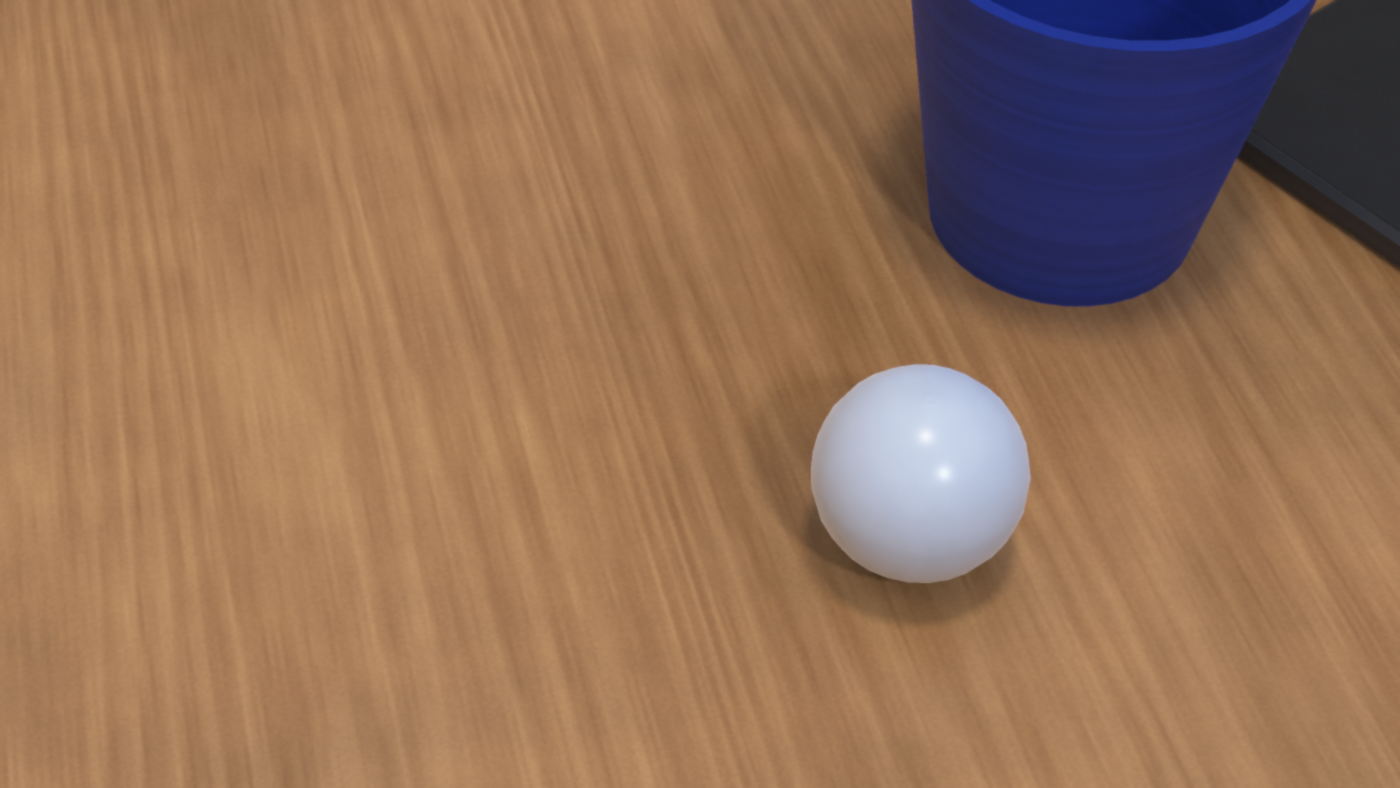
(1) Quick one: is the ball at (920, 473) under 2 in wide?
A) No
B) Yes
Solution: B
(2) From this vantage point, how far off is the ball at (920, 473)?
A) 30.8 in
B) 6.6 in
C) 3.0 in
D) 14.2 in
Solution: D
